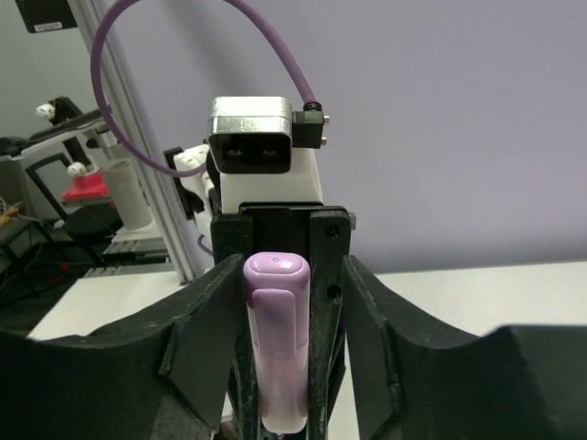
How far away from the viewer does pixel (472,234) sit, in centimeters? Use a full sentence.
Pixel (472,234) appears at a camera distance of 74.6 cm.
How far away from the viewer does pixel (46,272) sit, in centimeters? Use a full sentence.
Pixel (46,272) appears at a camera distance of 249.5 cm.
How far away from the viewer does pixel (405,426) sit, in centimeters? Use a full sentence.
Pixel (405,426) appears at a camera distance of 6.3 cm.
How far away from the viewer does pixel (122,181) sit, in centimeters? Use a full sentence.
Pixel (122,181) appears at a camera distance of 104.9 cm.
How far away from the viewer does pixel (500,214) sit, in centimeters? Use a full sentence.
Pixel (500,214) appears at a camera distance of 71.8 cm.
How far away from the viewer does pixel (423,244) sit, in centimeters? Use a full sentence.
Pixel (423,244) appears at a camera distance of 76.7 cm.
